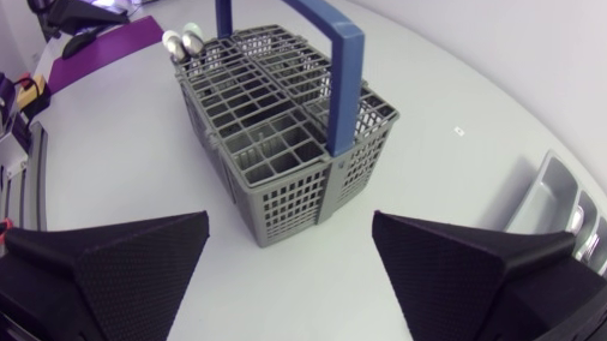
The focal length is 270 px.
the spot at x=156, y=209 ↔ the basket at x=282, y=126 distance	0.190 metres
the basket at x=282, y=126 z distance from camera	0.214 metres
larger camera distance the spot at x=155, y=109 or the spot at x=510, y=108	The spot at x=510, y=108
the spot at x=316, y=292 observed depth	0.247 metres
